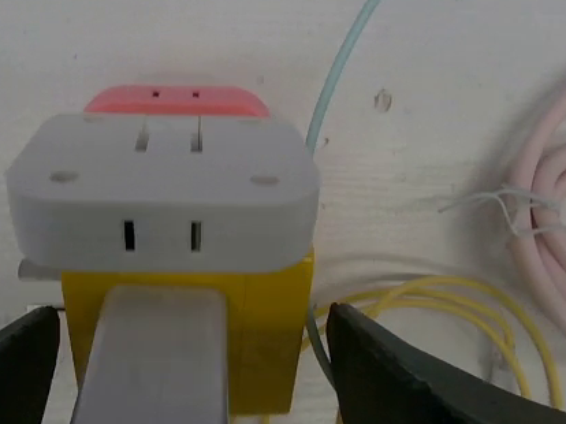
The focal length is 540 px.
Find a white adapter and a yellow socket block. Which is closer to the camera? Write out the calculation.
White adapter: at (130, 193), depth ≈ 10.3 cm
Yellow socket block: at (267, 302), depth ≈ 12.7 cm
Comparison: 10.3 < 12.7
Closer to the camera: white adapter
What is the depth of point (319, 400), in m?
0.203
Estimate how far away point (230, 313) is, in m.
0.128
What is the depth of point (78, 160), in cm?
11.4
